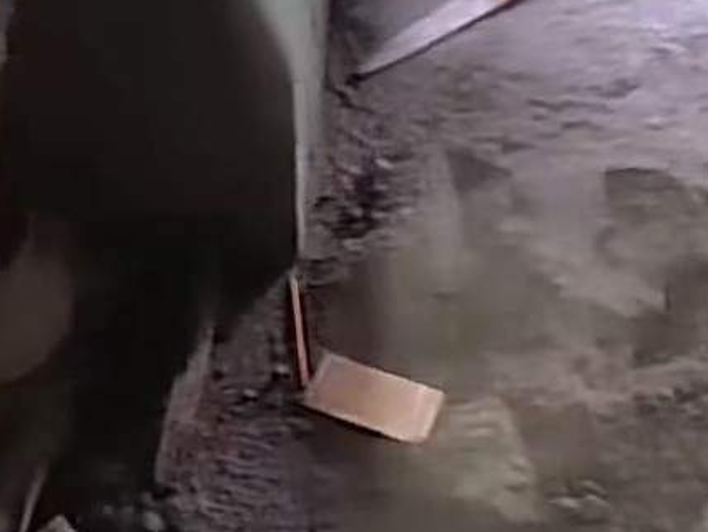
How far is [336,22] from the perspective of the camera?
5.946 feet

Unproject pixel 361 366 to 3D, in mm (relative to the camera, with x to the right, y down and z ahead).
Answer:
(7, 129, 1512)

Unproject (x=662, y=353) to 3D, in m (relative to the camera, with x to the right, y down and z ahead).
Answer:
(0.381, 0.107, 1.505)

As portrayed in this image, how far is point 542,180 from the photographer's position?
62.68 inches

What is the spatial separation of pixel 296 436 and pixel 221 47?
509 mm

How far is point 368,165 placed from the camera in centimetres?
168.4

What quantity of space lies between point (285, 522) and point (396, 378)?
8.98 inches

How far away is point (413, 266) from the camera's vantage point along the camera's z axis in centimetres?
153.9

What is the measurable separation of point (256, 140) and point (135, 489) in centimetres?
48.4

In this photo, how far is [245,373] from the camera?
154.6 cm

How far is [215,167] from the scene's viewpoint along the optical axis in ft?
4.915

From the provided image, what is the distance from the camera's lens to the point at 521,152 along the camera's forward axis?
167.7 centimetres

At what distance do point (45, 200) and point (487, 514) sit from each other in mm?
666

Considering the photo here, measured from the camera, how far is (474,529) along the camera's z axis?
1.477m

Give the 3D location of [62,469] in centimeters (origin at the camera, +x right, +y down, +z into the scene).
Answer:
(-35.7, 24.9, 138.9)

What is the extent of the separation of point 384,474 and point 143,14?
0.655 m

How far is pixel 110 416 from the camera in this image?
1.431m

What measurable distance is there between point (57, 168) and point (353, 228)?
486 millimetres
